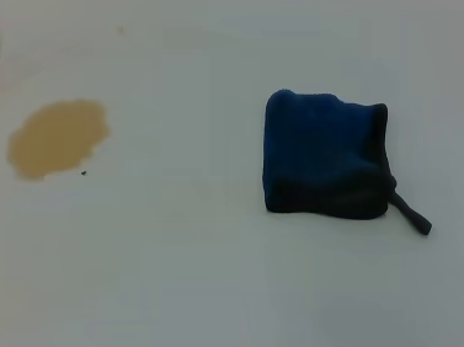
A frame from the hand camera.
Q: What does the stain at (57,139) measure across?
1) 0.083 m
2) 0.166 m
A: 1)
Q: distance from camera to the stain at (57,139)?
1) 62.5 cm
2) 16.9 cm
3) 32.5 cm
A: 1)
